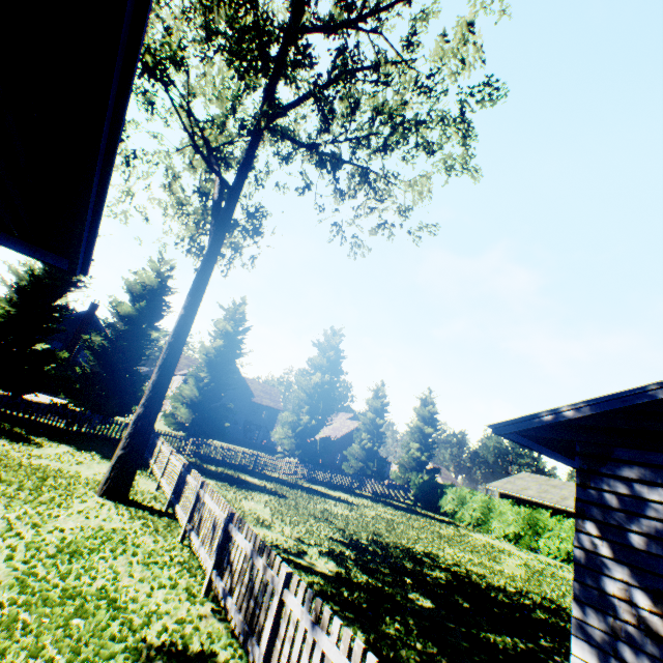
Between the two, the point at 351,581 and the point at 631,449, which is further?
the point at 351,581

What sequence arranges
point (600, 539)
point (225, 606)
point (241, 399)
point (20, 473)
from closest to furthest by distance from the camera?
point (600, 539), point (225, 606), point (20, 473), point (241, 399)

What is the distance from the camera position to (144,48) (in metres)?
12.5

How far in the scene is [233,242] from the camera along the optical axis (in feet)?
53.5

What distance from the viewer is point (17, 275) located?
19.0 meters

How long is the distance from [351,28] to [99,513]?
16.2 meters

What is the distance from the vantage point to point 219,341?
990 inches

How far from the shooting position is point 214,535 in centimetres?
681

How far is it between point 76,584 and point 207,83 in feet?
74.7

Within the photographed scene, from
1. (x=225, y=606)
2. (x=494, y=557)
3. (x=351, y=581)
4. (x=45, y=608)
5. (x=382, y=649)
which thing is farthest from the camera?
(x=494, y=557)

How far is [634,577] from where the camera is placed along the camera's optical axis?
4.62m

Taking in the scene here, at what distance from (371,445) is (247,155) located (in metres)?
27.5

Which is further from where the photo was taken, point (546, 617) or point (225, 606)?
point (546, 617)

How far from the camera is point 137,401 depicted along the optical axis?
804 inches

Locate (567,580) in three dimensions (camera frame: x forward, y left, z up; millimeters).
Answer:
(17062, -12130, -12824)

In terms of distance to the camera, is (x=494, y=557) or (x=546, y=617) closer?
(x=546, y=617)

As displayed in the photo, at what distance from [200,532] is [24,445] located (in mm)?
10422

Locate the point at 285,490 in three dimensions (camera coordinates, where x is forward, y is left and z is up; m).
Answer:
(19.45, 2.71, -9.33)

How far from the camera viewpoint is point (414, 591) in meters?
9.28

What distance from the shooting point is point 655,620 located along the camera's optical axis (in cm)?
433

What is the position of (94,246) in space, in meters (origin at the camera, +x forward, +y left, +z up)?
(4.19, 2.99, 1.08)

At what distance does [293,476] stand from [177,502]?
17386 millimetres

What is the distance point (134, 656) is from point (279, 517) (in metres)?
9.41
